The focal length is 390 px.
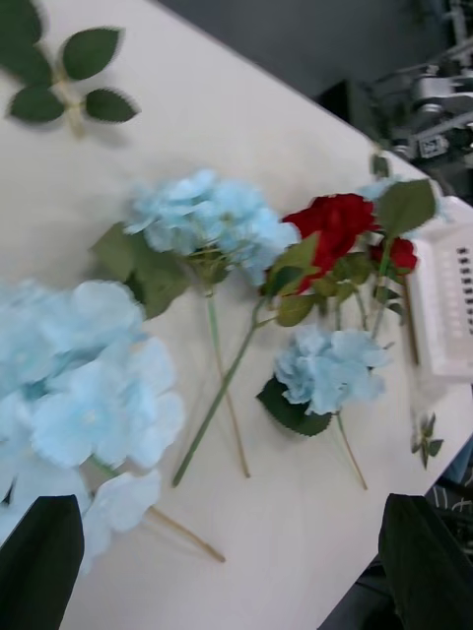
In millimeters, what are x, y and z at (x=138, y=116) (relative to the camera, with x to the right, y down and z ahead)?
(-92, -191, 367)

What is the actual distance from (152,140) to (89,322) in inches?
9.28

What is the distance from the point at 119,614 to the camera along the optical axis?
0.962ft

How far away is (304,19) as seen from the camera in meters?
2.380

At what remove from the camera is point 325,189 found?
24.46 inches

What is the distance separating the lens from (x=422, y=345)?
77.3 centimetres

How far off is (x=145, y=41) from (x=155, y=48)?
1.1 centimetres

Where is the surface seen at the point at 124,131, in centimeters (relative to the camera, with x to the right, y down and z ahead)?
(-10.1, -17.0, 35.4)

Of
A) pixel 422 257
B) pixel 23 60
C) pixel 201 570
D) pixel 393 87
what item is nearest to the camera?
pixel 23 60

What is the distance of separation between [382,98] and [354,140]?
8.447ft

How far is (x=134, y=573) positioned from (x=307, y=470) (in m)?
0.253

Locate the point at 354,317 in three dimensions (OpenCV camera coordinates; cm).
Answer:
(19.7, 0.4, 63.6)

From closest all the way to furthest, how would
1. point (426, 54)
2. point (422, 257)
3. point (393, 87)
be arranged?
1. point (422, 257)
2. point (393, 87)
3. point (426, 54)

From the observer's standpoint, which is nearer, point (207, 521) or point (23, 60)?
point (23, 60)

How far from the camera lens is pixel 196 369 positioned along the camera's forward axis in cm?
38.0

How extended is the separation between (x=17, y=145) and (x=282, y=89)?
41.7 cm

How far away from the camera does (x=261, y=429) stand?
0.436m

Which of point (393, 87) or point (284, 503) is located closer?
point (284, 503)

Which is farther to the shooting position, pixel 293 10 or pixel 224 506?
pixel 293 10

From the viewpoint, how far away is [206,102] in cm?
44.0

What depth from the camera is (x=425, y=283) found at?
902 millimetres

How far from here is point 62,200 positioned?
0.303 m

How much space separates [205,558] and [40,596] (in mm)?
313
